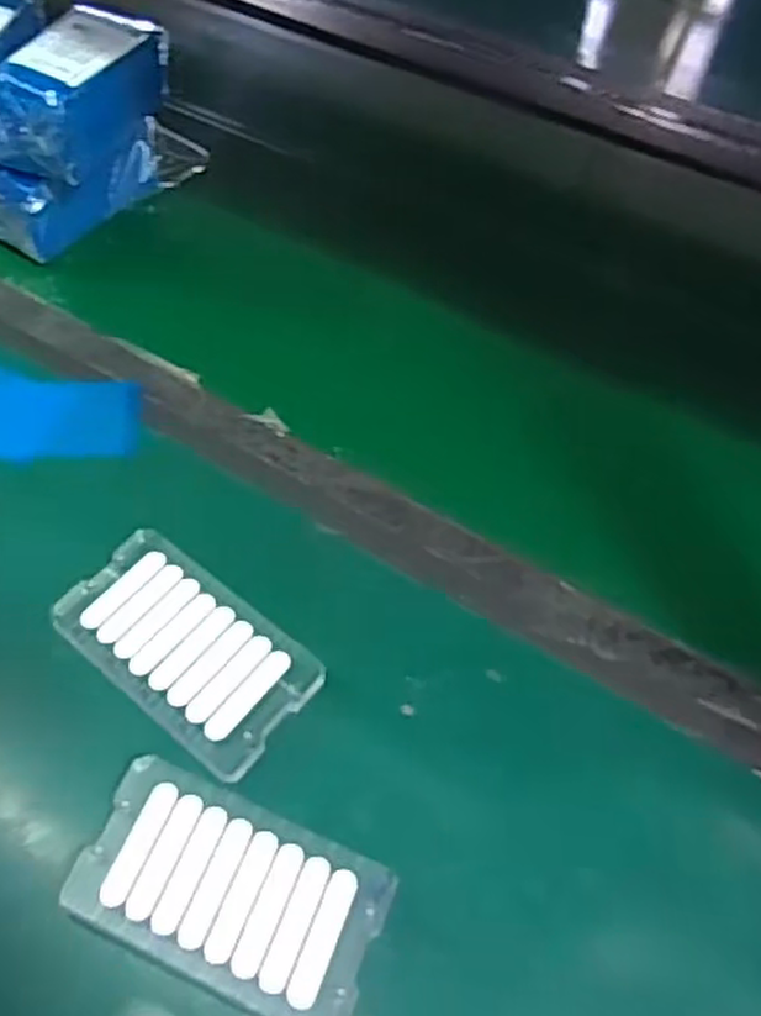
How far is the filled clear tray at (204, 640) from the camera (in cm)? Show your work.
Edge pixels: (68, 590), (256, 763)
Physical size ≈ 12.3 cm
Size in the image = √((256 − 68)² + (763 − 590)²) = 255 px
Focal length ≈ 910 px
Distance = focal length × physical size ÷ size in the image = 910 × 12.3 ÷ 255 = 43.9 cm
